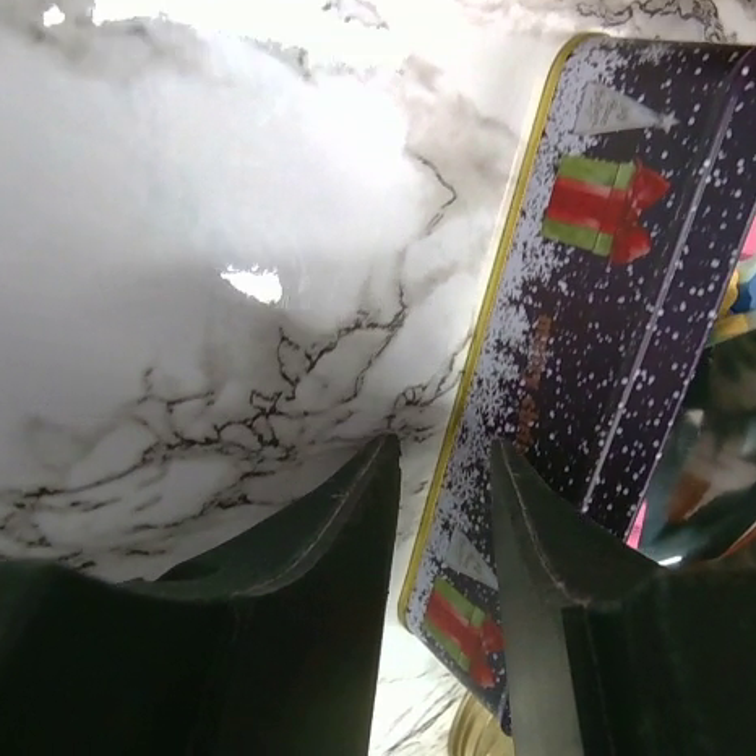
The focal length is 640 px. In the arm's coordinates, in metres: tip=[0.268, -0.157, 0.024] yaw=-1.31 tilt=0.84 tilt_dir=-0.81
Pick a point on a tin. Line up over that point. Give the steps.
Tin: pixel (657, 140)
Where the gripper would land: (407, 434)
Gap right in the image ≈ 0.039 m
Gap up in the image ≈ 0.068 m
Image right, in the arm's axes = (cos(yaw), sin(yaw)) = (cos(-1.31), sin(-1.31)) = (0.258, -0.966)
Image up, in the arm's axes = (-sin(yaw), cos(yaw)) = (0.966, 0.258)
Move = gap right * image right + gap up * image up = 0.039 * (0.258, -0.966) + 0.068 * (0.966, 0.258) = (0.076, -0.020) m
Target = tip + move = (0.268, -0.157) + (0.076, -0.020) = (0.344, -0.177) m
Length of the move = sqrt(0.076^2 + (-0.020)^2) = 0.079 m
Already lined up (within 0.02 m)? 0.079 >= 0.02, so no
